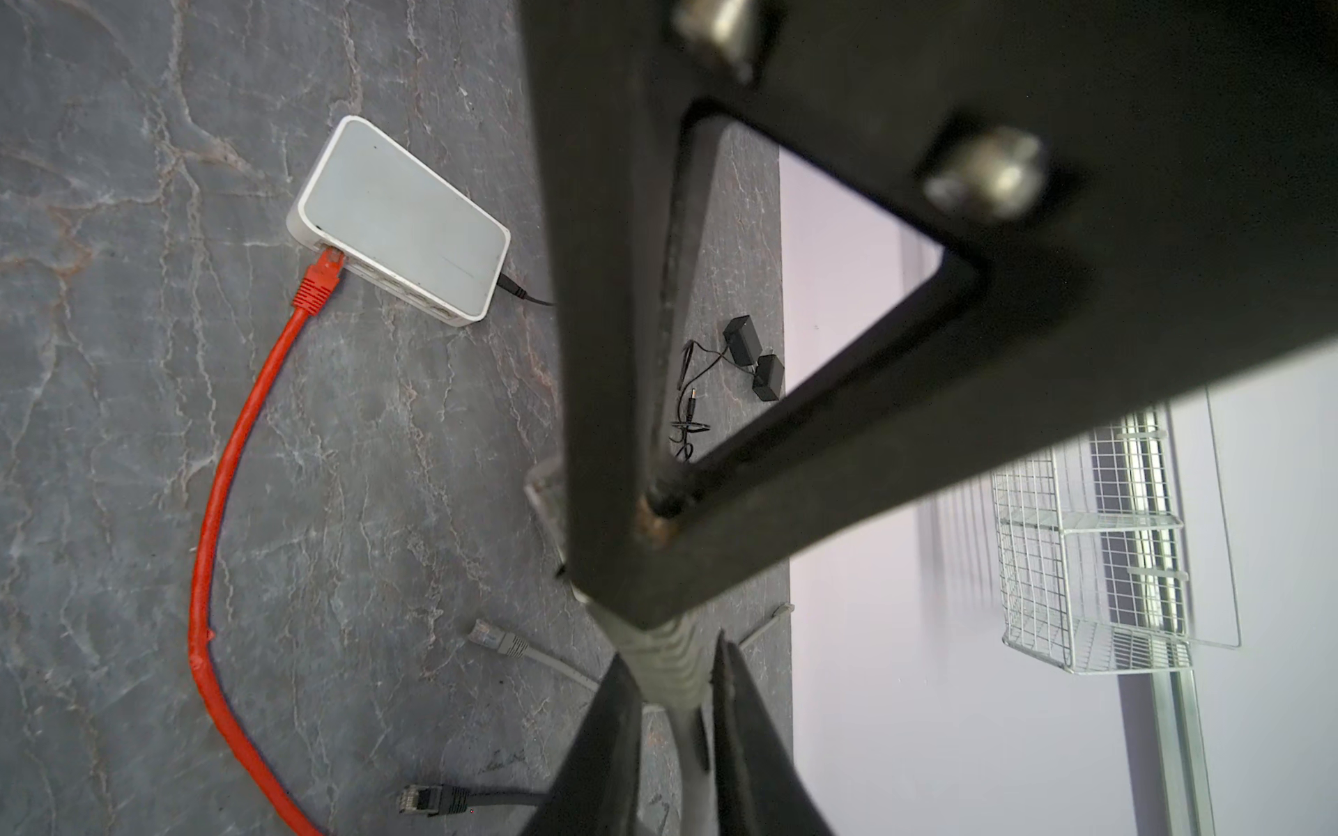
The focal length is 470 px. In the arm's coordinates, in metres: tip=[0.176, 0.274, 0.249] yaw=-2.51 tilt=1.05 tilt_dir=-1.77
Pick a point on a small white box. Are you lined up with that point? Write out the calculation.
Small white box: at (425, 245)
Where the gripper would land, going straight down: (298, 558)
Offset right in the image ≈ 0.038 m
Offset up in the image ≈ 0.163 m
Image right, in the arm's axes = (cos(yaw), sin(yaw)) = (cos(-2.51), sin(-2.51)) = (-0.807, -0.590)
Image up, in the arm's axes = (-sin(yaw), cos(yaw)) = (0.590, -0.807)
Move = offset right × image right + offset up × image up = 0.038 × (-0.807, -0.590) + 0.163 × (0.590, -0.807) = (0.066, -0.154) m
New position = tip + move = (0.176, 0.274) + (0.066, -0.154) = (0.242, 0.120) m
Distance to move = √(0.066² + (-0.154)²) = 0.168 m
Lined up (within 0.02 m)? 0.168 ≥ 0.02, so no
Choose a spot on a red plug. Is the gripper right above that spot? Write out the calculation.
Red plug: at (323, 274)
Where the gripper would land, going straight down: (298, 558)
Offset right in the image ≈ -0.007 m (as if seen from straight overhead; perspective puts the point's pixel right of the landing spot)
Offset up in the image ≈ 0.134 m
Image right, in the arm's axes = (cos(yaw), sin(yaw)) = (cos(-2.51), sin(-2.51)) = (-0.807, -0.590)
Image up, in the arm's axes = (-sin(yaw), cos(yaw)) = (0.590, -0.807)
Move = offset right × image right + offset up × image up = -0.007 × (-0.807, -0.590) + 0.134 × (0.590, -0.807) = (0.085, -0.104) m
New position = tip + move = (0.176, 0.274) + (0.085, -0.104) = (0.261, 0.170) m
Distance to move = √(0.085² + (-0.104)²) = 0.134 m
Lined up (within 0.02 m)? 0.134 ≥ 0.02, so no
